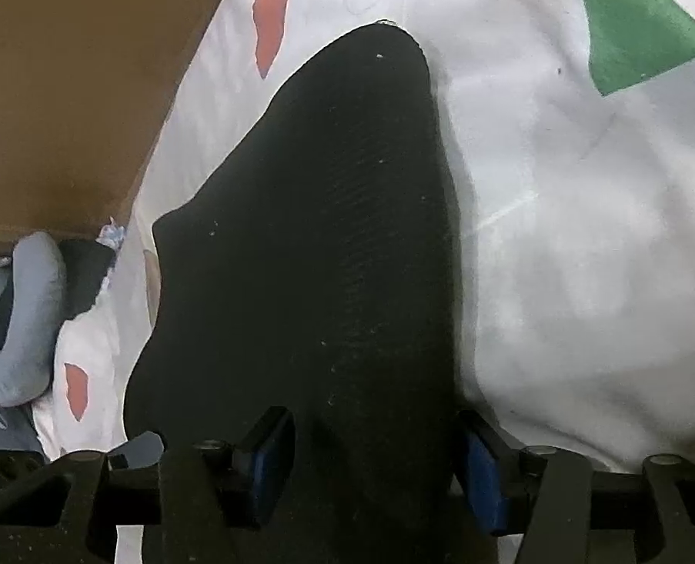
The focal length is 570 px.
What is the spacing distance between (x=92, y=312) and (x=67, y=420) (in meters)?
0.16

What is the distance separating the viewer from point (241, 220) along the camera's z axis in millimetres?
201

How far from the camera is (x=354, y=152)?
0.16m

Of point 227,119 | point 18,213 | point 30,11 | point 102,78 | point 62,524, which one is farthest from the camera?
point 18,213

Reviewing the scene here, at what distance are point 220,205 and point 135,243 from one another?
0.37m

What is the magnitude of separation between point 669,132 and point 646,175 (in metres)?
0.01

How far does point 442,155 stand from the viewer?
151 mm

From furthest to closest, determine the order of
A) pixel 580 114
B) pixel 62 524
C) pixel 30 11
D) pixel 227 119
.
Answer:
1. pixel 30 11
2. pixel 227 119
3. pixel 580 114
4. pixel 62 524

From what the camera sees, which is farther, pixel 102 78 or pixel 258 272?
pixel 102 78

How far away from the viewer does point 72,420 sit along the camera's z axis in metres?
0.71

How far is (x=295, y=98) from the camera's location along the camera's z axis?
0.19 meters

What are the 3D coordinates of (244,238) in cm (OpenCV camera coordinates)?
(-3.6, -1.5, 19.7)

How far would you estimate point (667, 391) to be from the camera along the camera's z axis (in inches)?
3.88

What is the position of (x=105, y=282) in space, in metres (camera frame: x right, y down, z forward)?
(-0.329, 0.001, 0.738)

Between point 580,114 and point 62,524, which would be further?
point 580,114

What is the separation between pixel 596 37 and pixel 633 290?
5.6 cm

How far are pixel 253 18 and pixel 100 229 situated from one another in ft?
2.11

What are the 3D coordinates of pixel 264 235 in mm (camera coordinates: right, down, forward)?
(-27, -15, 188)

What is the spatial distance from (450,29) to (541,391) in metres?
0.11

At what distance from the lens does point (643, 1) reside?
0.318 feet

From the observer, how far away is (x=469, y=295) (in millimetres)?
144

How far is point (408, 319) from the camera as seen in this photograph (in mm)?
137

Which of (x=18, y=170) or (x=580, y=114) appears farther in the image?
(x=18, y=170)
